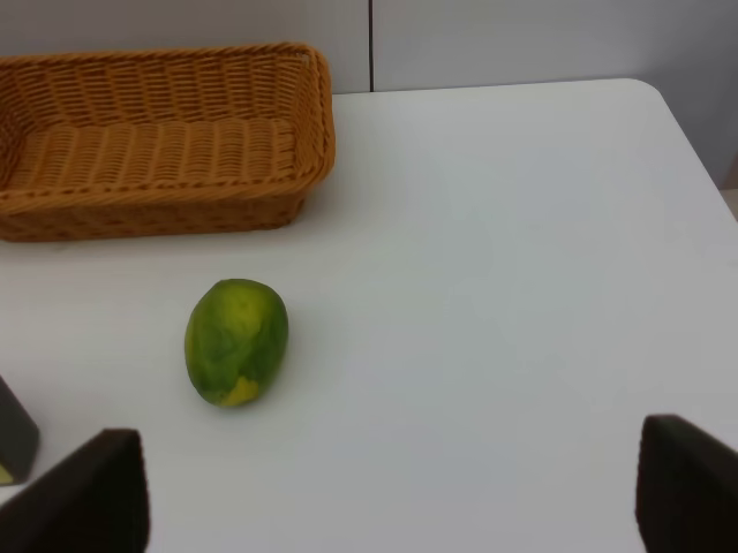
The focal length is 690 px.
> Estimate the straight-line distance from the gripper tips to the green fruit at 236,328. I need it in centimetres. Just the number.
30.1
